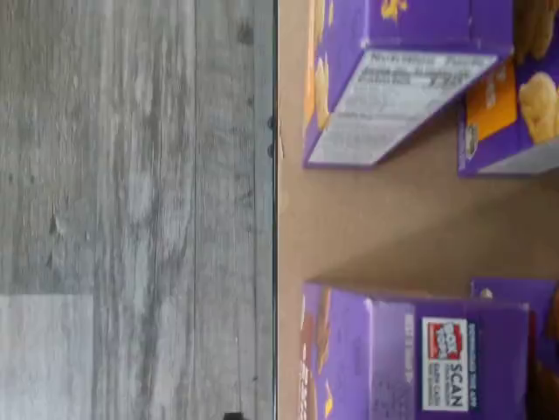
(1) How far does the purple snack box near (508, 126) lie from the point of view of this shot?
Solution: That's 28.8 cm.
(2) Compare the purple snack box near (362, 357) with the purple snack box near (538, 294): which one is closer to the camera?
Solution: Closer: the purple snack box near (362, 357)
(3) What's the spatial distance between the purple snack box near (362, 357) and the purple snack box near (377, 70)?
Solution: It comes to 9.3 cm.
